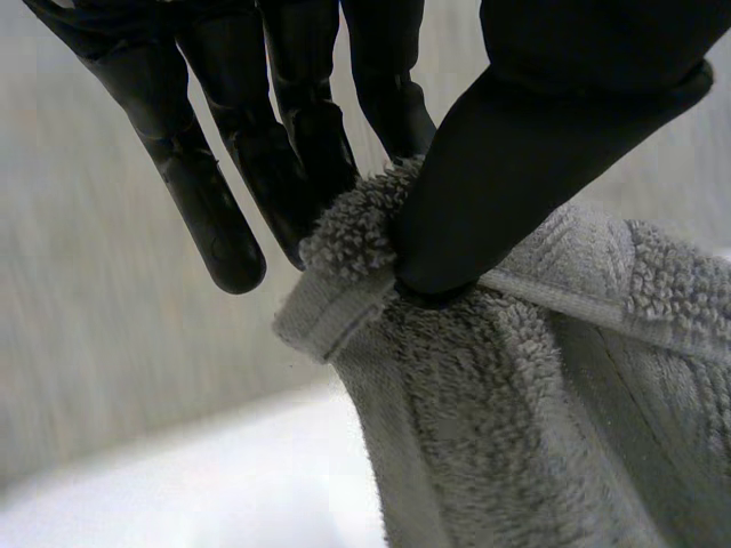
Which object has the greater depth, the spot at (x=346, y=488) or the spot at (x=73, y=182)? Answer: The spot at (x=73, y=182).
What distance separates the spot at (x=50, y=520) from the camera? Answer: Somewhere near 439 millimetres.
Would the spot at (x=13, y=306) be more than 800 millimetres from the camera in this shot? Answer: Nope
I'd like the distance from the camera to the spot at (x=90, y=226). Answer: 527 millimetres or so.
